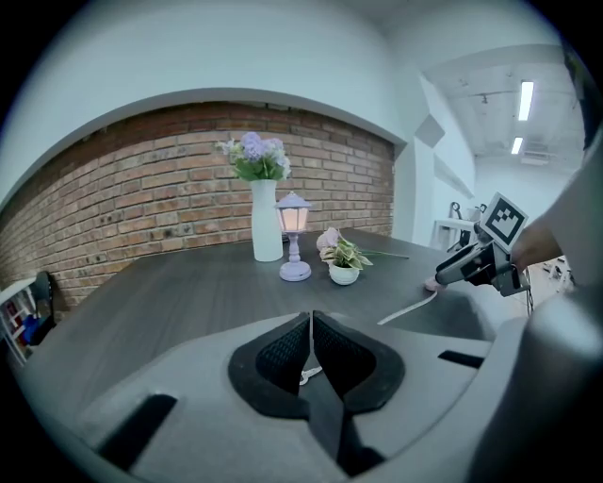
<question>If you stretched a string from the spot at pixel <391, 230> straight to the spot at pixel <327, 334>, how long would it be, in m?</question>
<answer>1.285 meters</answer>
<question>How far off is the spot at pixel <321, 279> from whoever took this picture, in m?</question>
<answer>0.310 meters</answer>
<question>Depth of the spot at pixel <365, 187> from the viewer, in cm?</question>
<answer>89.8 centimeters</answer>
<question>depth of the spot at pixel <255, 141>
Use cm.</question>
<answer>26.5 centimeters</answer>
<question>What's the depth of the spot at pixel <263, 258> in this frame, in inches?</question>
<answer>16.2 inches</answer>
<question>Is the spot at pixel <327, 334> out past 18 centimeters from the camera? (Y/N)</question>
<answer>N</answer>
